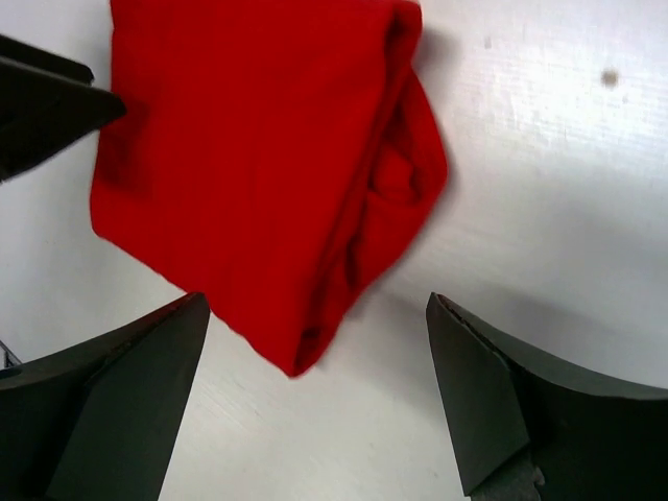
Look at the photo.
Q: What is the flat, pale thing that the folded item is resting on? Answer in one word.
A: Surface
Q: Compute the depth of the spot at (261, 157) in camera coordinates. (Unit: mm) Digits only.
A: 249
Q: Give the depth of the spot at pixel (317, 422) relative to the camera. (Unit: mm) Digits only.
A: 294
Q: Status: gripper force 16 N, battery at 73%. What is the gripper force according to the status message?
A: 16 N
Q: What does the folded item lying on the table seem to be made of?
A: Fabric
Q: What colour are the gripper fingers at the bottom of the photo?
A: Black or dark grey
